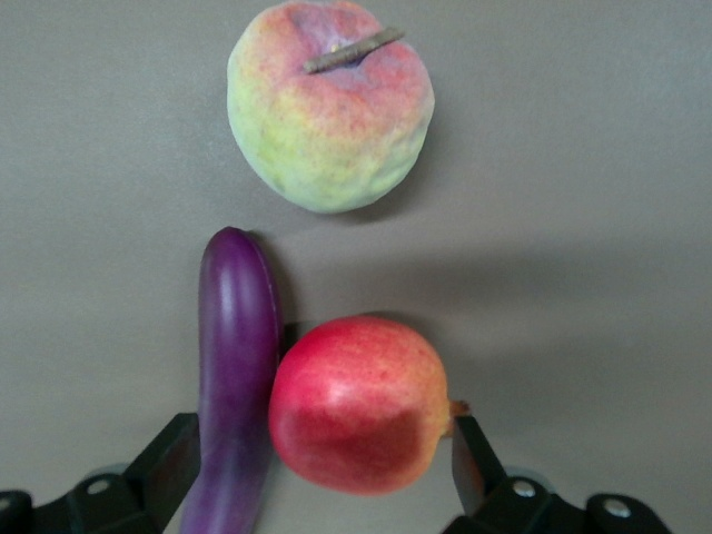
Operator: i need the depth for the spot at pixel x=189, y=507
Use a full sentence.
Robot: Seen from the camera, the spot at pixel x=189, y=507 lies at a depth of 21.1 centimetres.
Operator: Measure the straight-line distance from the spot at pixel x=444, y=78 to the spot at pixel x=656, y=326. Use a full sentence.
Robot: The real-world distance between the spot at pixel x=444, y=78 and the spot at pixel x=656, y=326 is approximately 16.9 centimetres.
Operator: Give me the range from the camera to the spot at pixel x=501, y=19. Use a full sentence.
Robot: From where the picture was taken, the spot at pixel x=501, y=19 is about 20.3 centimetres away.
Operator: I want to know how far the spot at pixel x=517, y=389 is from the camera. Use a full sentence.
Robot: From the lens, the spot at pixel x=517, y=389 is about 23.1 centimetres away.
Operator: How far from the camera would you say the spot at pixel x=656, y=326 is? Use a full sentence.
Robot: The camera sees the spot at pixel x=656, y=326 at a depth of 22.4 centimetres.
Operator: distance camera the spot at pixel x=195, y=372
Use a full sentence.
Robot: Relative to the camera, the spot at pixel x=195, y=372 sits at a depth of 23.1 centimetres.
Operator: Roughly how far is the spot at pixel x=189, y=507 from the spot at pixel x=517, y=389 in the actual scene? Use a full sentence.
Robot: The vector from the spot at pixel x=189, y=507 to the spot at pixel x=517, y=389 has a length of 17.8 centimetres.
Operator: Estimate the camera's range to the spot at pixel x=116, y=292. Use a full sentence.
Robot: Seen from the camera, the spot at pixel x=116, y=292 lies at a depth of 22.7 centimetres.
